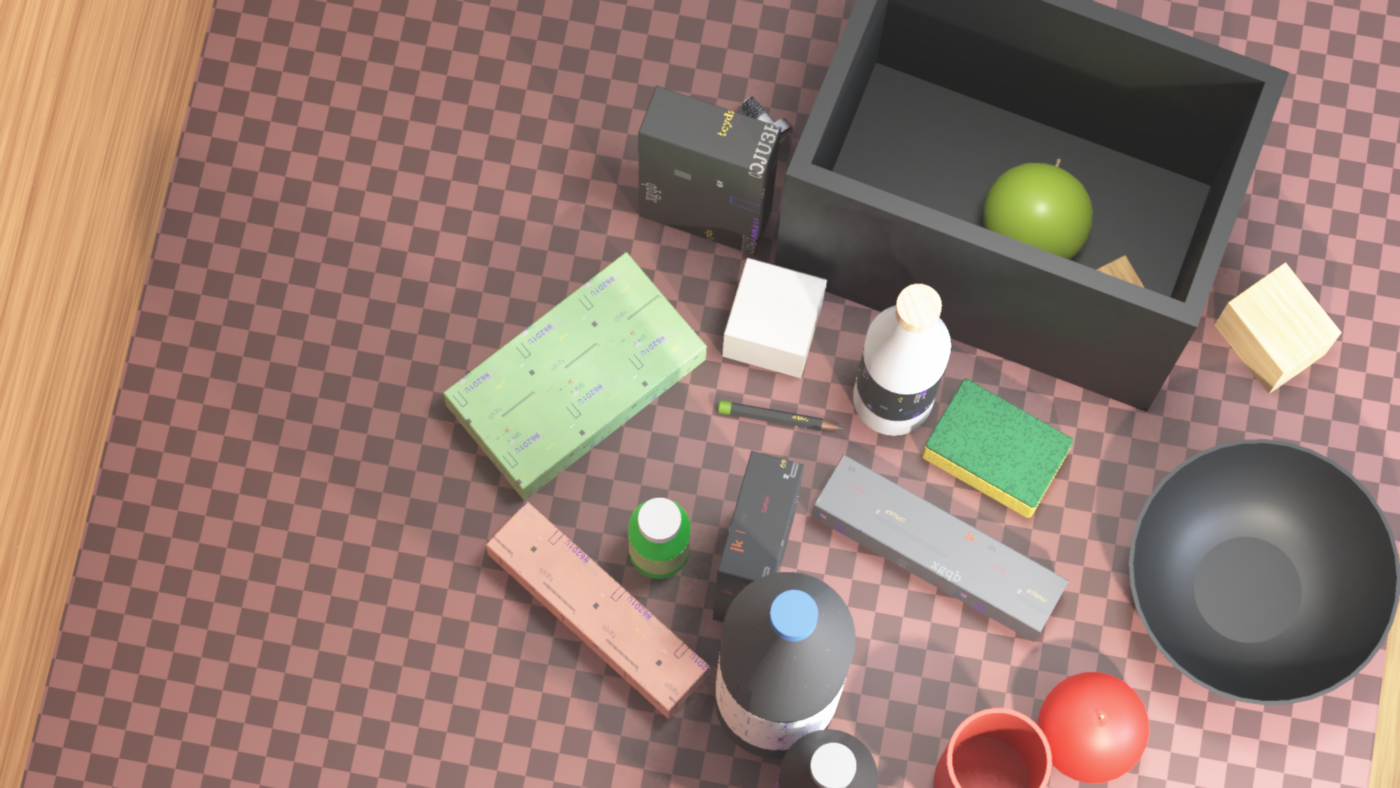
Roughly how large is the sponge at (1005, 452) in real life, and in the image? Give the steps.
True size ~ 9.4 cm
Edges: (941, 416), (1052, 479)
Size in pixels = sqrt((1052 - 941)**2 + (479 - 416)**2) = 128 px
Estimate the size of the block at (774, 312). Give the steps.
True size ~ 7.7 cm
Edges: (759, 366), (787, 269)
Size in pixels = sqrt((787 - 759)**2 + (366 - 269)**2) = 101 px
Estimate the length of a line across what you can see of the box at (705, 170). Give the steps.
True size ~ 10.2 cm
Edges: (638, 147), (773, 193)
Size in pixels = sqrt((773 - 638)**2 + (193 - 147)**2) = 143 px
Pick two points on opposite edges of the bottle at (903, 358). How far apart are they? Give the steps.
True size ~ 5.9 cm
Edges: (863, 349), (944, 369)
Size in pixels = sqrt((944 - 863)**2 + (369 - 349)**2) = 83 px
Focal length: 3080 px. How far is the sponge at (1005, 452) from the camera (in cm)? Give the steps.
Depth = focal length * true size / size in pixels = 3080 * 9.4 / 128 = 226.2 cm
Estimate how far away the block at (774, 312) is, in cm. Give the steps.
Depth = focal length * true size / size in pixels = 3080 * 7.7 / 101 = 234.8 cm
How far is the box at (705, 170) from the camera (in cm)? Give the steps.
Depth = focal length * true size / size in pixels = 3080 * 10.2 / 143 = 219.7 cm
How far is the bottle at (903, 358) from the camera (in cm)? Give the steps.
Depth = focal length * true size / size in pixels = 3080 * 5.9 / 83 = 218.9 cm
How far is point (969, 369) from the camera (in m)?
2.319
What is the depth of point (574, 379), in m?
2.273
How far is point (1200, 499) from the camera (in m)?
2.269
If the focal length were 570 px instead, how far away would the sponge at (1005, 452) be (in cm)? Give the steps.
Depth = focal length * true size / size in pixels = 570 * 9.4 / 128 = 41.9 cm
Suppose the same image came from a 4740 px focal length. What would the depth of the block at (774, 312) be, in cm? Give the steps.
Depth = focal length * true size / size in pixels = 4740 * 7.7 / 101 = 361.4 cm
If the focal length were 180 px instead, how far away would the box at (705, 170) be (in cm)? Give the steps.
Depth = focal length * true size / size in pixels = 180 * 10.2 / 143 = 12.8 cm
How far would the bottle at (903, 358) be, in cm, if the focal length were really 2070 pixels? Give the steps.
Depth = focal length * true size / size in pixels = 2070 * 5.9 / 83 = 147.1 cm
